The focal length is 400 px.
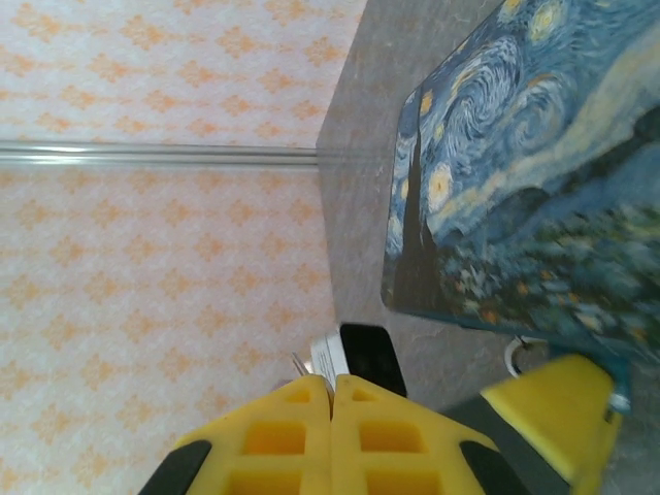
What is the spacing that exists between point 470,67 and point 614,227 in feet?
0.327

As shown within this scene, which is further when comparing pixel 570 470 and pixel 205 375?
pixel 205 375

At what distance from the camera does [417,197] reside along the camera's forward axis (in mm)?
210

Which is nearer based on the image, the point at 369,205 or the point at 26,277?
the point at 369,205

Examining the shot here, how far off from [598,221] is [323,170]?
679mm

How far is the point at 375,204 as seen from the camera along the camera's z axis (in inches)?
19.85

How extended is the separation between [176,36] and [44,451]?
0.655 m

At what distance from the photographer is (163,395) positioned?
68.1 centimetres

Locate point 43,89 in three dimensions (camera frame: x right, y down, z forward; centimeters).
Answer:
(-45.0, -24.0, 61.9)

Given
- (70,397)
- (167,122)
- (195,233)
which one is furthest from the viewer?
(195,233)

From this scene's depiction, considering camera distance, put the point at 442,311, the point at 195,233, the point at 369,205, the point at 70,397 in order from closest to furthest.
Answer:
the point at 442,311, the point at 369,205, the point at 70,397, the point at 195,233

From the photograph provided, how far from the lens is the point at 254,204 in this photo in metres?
0.827

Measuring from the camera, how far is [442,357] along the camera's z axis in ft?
1.173

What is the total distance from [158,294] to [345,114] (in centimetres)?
45.9

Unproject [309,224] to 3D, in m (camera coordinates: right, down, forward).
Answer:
(-0.051, -0.041, 0.842)

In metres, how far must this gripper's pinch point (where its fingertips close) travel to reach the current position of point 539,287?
0.075

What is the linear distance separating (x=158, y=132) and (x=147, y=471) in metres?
0.587

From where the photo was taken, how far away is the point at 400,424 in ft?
0.235

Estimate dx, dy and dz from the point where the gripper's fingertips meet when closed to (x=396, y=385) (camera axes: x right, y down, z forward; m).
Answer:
(0.032, 0.038, 0.115)

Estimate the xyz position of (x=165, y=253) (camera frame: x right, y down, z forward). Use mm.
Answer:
(-317, 17, 756)

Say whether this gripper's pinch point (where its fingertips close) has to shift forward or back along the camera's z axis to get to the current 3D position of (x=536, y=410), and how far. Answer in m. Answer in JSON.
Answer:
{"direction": "forward", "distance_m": 0.040}

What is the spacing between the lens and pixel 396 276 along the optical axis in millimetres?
220

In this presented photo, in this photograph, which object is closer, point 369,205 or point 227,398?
point 369,205

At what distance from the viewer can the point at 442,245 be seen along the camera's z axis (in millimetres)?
180

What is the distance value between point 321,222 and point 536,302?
73.2 cm

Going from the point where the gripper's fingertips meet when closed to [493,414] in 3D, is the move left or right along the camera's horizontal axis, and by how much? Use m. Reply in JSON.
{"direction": "right", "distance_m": 0.055}

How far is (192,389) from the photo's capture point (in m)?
0.694
